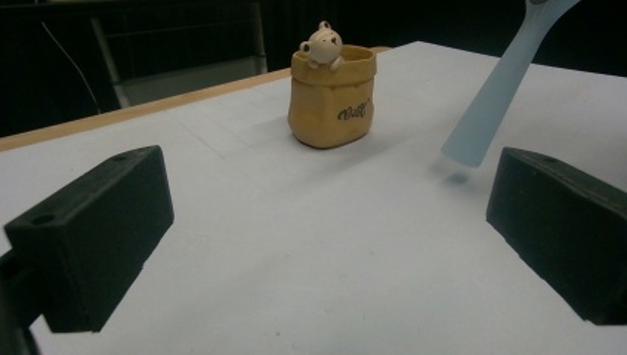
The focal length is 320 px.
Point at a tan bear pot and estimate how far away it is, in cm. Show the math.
Position in the image: (331, 107)
Edge pixels: (291, 93), (371, 98)
Size in pixels = sqrt((371 - 291)**2 + (98 - 93)**2) = 80 px
Real size ~ 7.3 cm
Depth = focal length * real size / size in pixels = 320 * 7.3 / 80 = 29.2 cm
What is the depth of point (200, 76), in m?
1.687
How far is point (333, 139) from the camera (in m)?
0.294
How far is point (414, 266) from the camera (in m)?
0.186
